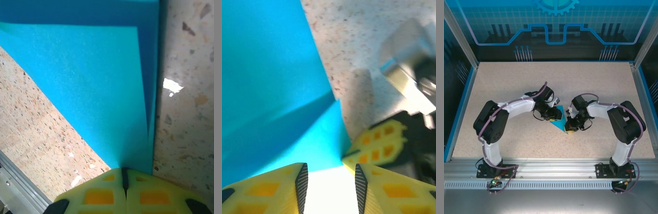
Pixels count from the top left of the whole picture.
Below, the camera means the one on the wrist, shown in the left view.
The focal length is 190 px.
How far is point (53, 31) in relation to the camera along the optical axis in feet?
0.243

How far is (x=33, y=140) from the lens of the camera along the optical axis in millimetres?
167

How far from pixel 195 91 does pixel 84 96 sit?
0.047m

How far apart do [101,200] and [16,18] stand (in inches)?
3.31

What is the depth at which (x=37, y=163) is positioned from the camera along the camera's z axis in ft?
0.630

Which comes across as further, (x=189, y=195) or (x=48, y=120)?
(x=48, y=120)

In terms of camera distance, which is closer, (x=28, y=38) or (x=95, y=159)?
(x=28, y=38)

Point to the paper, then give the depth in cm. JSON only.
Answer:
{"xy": [90, 78], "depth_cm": 7.3}

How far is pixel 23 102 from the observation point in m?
0.141

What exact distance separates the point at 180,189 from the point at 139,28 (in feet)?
0.189

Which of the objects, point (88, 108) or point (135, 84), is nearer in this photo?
point (135, 84)

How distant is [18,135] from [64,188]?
6.8 cm

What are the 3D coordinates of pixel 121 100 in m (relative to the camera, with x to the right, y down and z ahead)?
(0.005, -0.002, 0.068)

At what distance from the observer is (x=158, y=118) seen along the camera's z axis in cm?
6.4

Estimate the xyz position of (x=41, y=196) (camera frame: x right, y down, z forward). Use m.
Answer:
(-0.088, 0.121, 0.257)

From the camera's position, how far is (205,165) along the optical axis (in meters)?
0.059

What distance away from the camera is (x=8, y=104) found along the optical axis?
16.7 cm

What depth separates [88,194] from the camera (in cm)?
6.9
